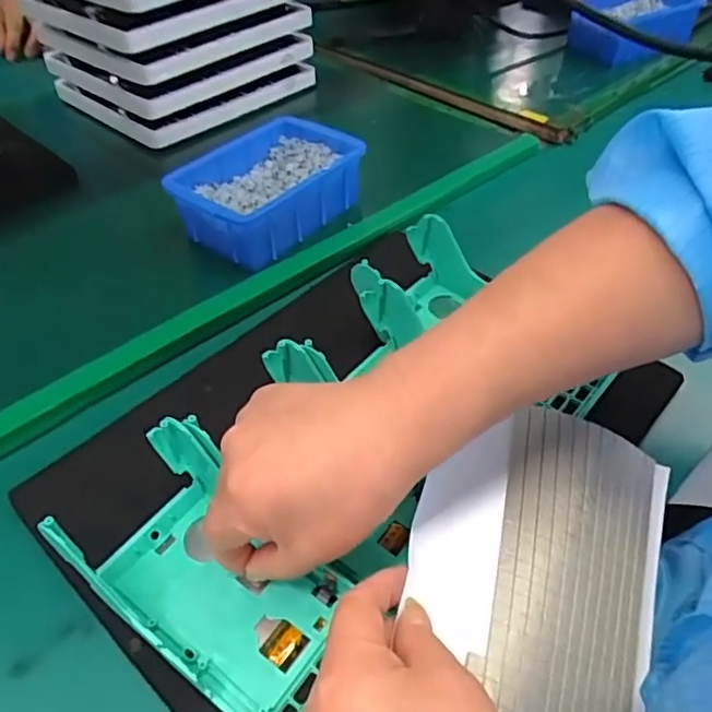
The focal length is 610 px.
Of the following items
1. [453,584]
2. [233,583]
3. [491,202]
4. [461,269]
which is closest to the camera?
[453,584]

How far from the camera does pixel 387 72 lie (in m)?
0.753

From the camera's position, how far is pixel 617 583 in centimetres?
30.9

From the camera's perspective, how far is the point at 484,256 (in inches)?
22.21

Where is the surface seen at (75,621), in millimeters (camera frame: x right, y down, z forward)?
(-142, 135, 309)

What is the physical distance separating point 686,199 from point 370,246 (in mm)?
281

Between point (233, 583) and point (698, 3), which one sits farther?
point (698, 3)

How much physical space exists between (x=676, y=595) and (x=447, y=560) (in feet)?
0.574

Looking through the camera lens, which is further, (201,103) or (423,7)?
(423,7)

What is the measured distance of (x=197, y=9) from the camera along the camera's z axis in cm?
57.8

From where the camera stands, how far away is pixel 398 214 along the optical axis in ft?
1.727

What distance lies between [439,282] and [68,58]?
19.17 inches

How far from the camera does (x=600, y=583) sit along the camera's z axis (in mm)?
303

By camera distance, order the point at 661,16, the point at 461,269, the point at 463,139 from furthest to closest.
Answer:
the point at 661,16, the point at 463,139, the point at 461,269

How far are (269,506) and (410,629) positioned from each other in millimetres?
77

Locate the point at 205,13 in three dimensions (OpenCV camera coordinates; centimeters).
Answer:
(-14.5, -33.0, 58.6)

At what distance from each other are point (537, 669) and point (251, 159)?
0.439 meters

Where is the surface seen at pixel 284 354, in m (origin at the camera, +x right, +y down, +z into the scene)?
(-0.041, -0.001, 0.349)

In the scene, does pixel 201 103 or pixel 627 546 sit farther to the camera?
pixel 201 103

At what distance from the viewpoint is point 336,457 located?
0.816 ft

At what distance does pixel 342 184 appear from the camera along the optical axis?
498 millimetres

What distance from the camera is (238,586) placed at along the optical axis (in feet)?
0.993

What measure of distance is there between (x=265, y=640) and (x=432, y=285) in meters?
0.272
